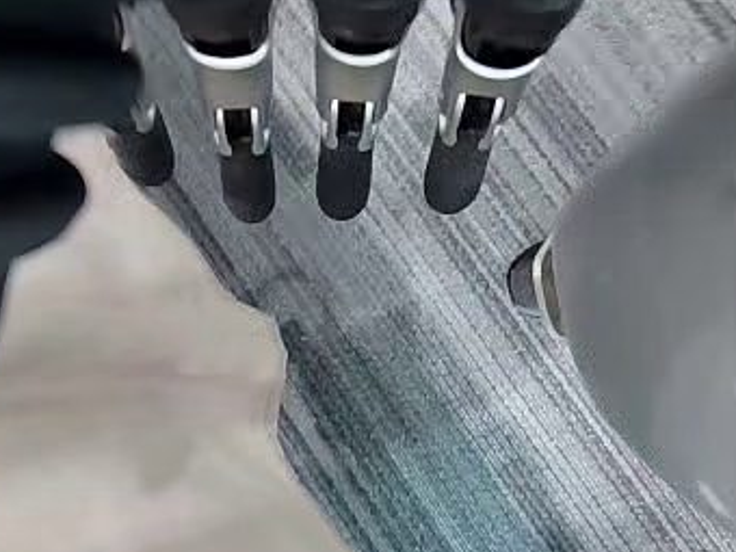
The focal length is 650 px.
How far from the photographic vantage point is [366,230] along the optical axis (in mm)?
611

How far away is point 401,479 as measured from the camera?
59.2 cm

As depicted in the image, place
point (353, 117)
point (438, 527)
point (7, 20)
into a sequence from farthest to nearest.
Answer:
point (438, 527) → point (353, 117) → point (7, 20)

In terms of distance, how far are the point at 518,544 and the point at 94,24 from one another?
59.7 centimetres

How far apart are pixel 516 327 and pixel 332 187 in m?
0.421

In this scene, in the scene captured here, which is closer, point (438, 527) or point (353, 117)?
point (353, 117)

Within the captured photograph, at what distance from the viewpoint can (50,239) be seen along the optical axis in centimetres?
6.1

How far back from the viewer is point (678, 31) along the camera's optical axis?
57.8cm

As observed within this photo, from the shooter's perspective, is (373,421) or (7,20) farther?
(373,421)

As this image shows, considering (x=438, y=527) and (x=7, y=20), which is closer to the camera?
(x=7, y=20)

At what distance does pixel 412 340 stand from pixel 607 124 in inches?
9.32

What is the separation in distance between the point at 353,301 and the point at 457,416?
141mm

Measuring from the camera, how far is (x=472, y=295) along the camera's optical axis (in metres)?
0.590

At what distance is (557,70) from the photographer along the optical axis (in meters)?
0.591

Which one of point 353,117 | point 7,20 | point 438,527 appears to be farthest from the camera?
point 438,527

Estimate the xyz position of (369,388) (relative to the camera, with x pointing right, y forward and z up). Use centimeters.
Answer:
(0.1, 60.2, -10.5)

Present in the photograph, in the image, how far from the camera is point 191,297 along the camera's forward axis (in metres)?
0.352

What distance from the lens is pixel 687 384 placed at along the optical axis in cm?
14.8

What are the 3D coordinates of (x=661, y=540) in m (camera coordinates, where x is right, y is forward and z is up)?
(0.247, 0.554, -0.223)

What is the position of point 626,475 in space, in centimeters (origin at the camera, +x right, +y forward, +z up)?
(21.9, 56.2, -17.0)

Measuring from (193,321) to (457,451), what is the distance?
0.328m

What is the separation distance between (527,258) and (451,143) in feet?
1.399

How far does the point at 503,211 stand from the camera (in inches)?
23.25
